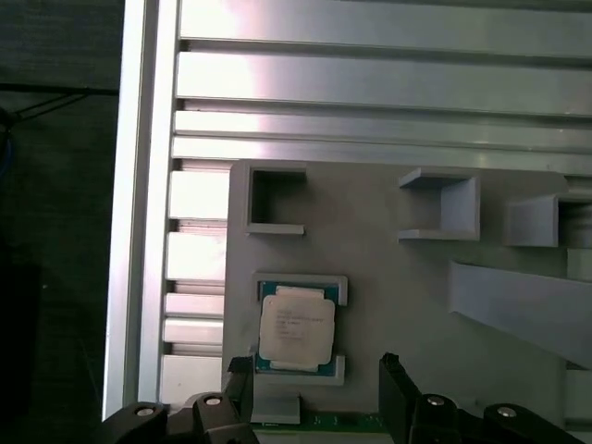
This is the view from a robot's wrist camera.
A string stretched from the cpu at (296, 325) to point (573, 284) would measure 135 millimeters.
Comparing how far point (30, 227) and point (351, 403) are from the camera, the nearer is point (351, 403).
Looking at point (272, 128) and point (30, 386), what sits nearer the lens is point (272, 128).
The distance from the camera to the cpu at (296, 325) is 215 millimeters.
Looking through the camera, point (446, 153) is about 242 millimeters away.
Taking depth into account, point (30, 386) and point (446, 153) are 1295 millimeters apart.
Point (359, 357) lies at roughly 229 millimeters from the camera.
